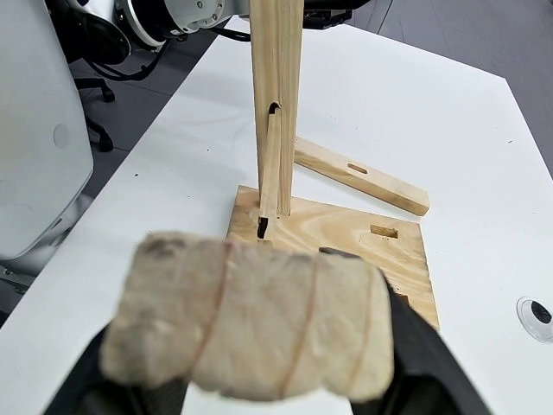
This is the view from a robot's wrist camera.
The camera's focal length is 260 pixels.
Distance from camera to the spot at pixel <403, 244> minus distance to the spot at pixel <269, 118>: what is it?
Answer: 10.2 cm
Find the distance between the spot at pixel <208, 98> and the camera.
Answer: 42.2 cm
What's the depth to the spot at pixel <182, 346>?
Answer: 5.5 cm
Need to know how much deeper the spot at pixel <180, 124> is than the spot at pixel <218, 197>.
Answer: 5.5 cm
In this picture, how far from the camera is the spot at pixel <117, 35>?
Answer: 27.8 cm
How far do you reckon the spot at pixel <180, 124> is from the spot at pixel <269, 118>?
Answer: 21.5 cm
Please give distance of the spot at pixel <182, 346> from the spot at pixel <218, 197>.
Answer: 28.3 cm
